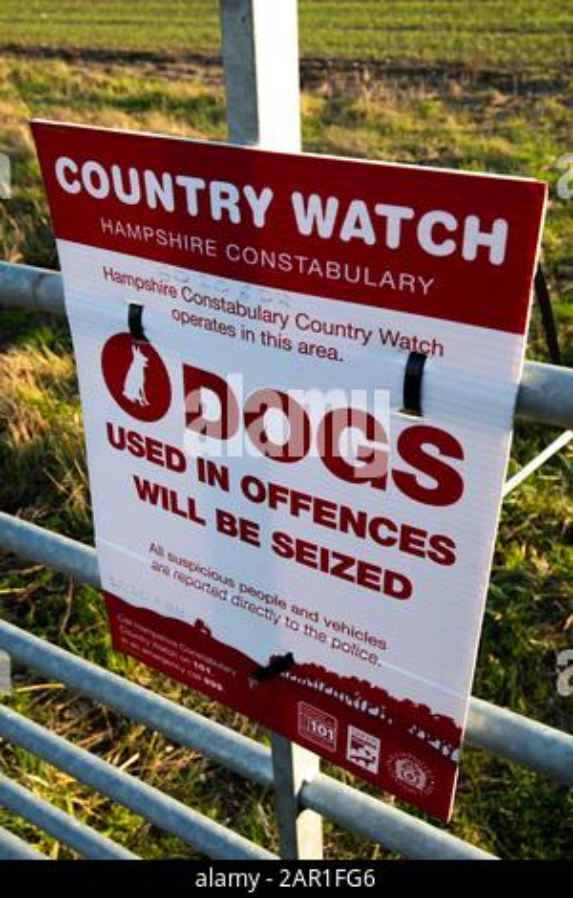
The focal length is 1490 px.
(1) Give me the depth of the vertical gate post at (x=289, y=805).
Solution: The vertical gate post at (x=289, y=805) sits about 1.52 m away.
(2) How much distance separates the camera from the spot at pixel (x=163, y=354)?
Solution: I'd say 1.34 m.
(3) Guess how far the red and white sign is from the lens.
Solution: About 1.27 m.
